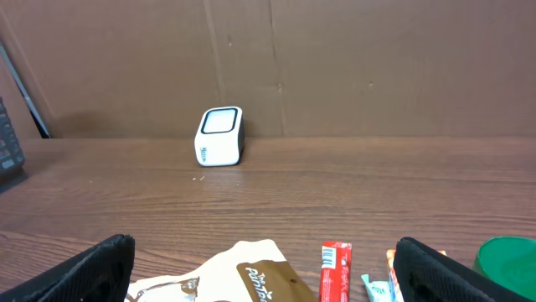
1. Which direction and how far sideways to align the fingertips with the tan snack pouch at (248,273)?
0.7 inches to the left.
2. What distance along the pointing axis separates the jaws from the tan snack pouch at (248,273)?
5.0 inches.
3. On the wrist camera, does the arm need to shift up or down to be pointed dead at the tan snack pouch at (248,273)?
Down.
